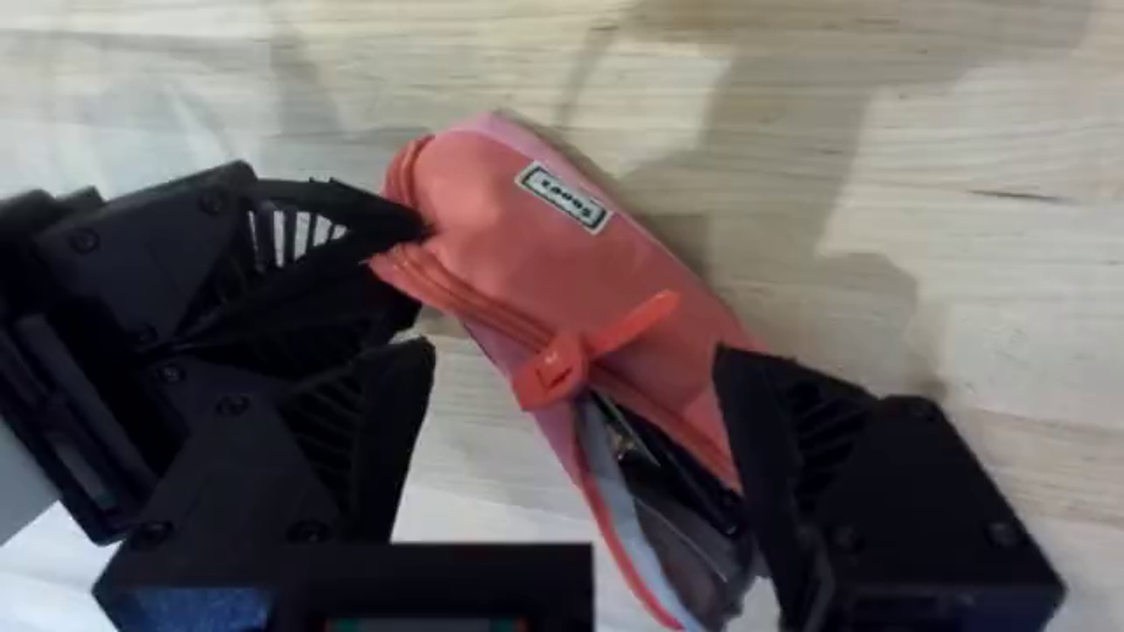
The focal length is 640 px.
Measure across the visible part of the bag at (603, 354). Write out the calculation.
Physical span ≈ 21.0 cm
Opposite edges: (428, 138), (747, 531)
Span in pixels = √((747 - 428)² + (531 - 138)²) = 506 px
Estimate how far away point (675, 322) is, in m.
0.223
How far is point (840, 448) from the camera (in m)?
0.134
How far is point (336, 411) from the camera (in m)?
0.146
